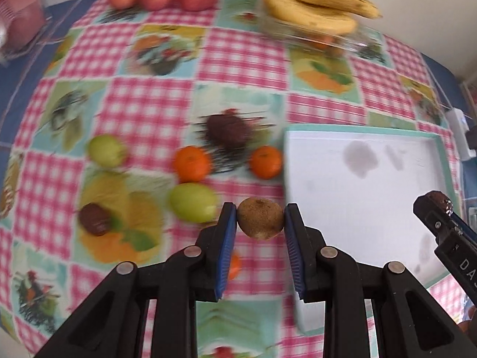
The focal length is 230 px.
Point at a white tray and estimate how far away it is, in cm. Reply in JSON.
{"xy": [382, 185], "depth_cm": 26.8}
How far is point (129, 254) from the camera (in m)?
0.189
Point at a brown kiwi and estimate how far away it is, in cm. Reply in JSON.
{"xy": [260, 218], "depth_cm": 11.2}
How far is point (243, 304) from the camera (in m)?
0.192
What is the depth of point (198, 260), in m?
0.069
